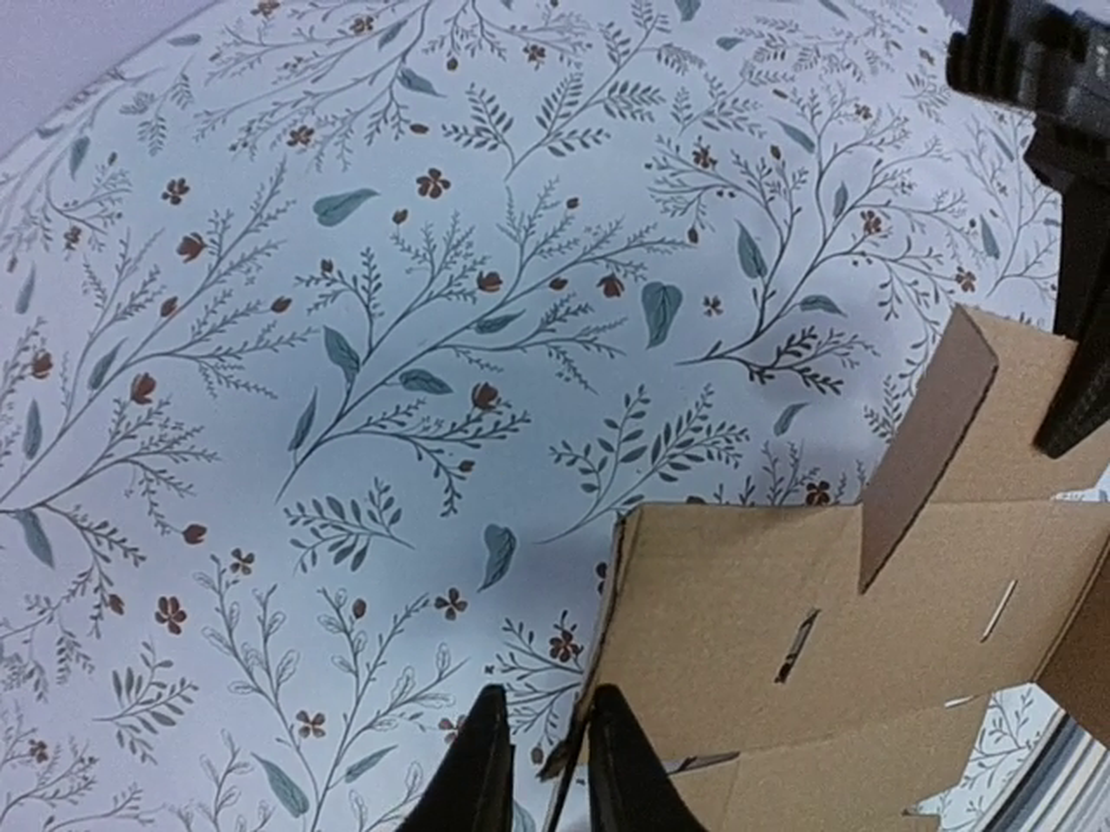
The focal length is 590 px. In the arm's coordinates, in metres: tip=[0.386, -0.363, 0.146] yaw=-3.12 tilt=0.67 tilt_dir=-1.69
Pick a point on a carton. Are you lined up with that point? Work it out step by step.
Carton: pixel (829, 645)
Where the gripper would land if lowered vertically: (510, 615)
Offset right in the image ≈ 0.094 m
Offset up in the image ≈ -0.005 m
Image right, in the arm's axes = (cos(yaw), sin(yaw)) = (cos(-3.12), sin(-3.12)) = (-1.000, -0.022)
Image up, in the arm's axes = (-sin(yaw), cos(yaw)) = (0.022, -1.000)
Move = offset right × image right + offset up × image up = 0.094 × (-1.000, -0.022) + (-0.005) × (0.022, -1.000) = (-0.094, 0.003) m
Goal = tip + move = (0.386, -0.363) + (-0.094, 0.003) = (0.292, -0.360) m
Distance to move = √((-0.094)² + 0.003²) = 0.094 m
Lined up (within 0.02 m)? 0.094 ≥ 0.02, so no
